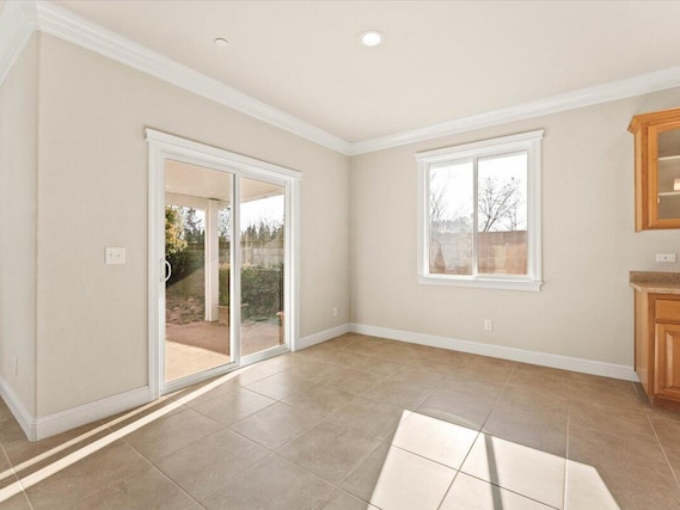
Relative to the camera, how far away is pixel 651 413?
2.50 meters

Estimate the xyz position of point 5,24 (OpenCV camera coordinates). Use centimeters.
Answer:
(-242, -167, 249)

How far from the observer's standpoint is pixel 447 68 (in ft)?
9.73

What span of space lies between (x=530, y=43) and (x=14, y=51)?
4020 mm

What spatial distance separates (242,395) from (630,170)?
13.8 ft

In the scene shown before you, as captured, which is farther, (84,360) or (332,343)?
(332,343)

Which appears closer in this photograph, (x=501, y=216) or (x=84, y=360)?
(x=84, y=360)

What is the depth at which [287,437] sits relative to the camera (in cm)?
228

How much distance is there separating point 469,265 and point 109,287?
3.75m

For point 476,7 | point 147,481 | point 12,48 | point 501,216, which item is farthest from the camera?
point 501,216

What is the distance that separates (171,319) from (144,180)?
4.06ft

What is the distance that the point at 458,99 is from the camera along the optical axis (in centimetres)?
356

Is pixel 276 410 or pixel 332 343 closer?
pixel 276 410

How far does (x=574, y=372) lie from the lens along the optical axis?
3396mm

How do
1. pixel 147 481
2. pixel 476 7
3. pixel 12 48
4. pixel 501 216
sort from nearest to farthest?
pixel 147 481
pixel 476 7
pixel 12 48
pixel 501 216

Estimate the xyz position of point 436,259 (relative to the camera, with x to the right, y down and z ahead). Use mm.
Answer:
(1310, 65, 4441)

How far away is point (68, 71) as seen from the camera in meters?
2.43

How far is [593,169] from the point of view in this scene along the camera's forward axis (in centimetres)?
332

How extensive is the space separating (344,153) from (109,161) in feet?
10.5

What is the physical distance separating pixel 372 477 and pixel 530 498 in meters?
0.82

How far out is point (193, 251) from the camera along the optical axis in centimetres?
324

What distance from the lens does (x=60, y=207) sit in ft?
7.83

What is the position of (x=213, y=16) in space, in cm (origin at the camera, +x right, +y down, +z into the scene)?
(-89, -168, 237)
